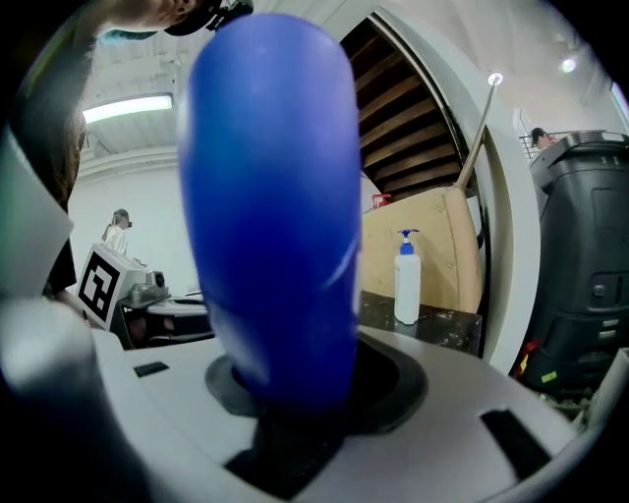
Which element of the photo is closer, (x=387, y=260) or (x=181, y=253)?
(x=387, y=260)

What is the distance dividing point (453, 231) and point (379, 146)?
6.768 ft

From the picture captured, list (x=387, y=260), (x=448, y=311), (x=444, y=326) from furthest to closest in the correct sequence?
1. (x=387, y=260)
2. (x=448, y=311)
3. (x=444, y=326)

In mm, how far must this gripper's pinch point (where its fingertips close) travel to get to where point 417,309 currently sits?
287

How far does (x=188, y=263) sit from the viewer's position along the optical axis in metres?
1.880

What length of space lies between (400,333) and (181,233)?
277.4 cm

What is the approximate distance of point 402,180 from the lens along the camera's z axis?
1.984 m

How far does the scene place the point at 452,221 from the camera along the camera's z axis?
23.8 centimetres

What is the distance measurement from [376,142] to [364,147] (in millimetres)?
185

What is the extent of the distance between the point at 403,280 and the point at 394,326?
101 mm

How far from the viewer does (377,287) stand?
45.9 centimetres

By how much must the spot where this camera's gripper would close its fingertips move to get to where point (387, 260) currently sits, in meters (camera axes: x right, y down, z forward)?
(0.211, -0.024, 0.293)

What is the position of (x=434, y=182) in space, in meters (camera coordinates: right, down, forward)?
(1.724, -0.998, 1.708)

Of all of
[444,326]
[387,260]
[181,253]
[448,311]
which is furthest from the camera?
[181,253]

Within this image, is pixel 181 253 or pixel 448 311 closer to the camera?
pixel 448 311

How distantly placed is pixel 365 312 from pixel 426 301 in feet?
0.551

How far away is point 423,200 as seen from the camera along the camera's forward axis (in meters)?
0.276

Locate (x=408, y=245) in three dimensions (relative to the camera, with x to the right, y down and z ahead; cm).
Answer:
(20.0, -1.2, 29.2)

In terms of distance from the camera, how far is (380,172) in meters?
2.022

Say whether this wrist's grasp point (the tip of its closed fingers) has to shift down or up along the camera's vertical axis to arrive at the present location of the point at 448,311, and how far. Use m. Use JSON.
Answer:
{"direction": "down", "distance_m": 0.094}

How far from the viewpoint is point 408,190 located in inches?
82.62

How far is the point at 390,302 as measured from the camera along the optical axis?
391mm

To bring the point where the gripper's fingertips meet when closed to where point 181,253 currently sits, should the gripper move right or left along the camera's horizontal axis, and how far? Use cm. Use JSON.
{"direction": "left", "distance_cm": 206.9}

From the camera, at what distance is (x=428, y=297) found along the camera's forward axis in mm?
320

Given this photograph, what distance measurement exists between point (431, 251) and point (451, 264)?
5.4cm

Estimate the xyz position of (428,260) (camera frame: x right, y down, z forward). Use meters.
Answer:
(0.265, 0.024, 0.303)
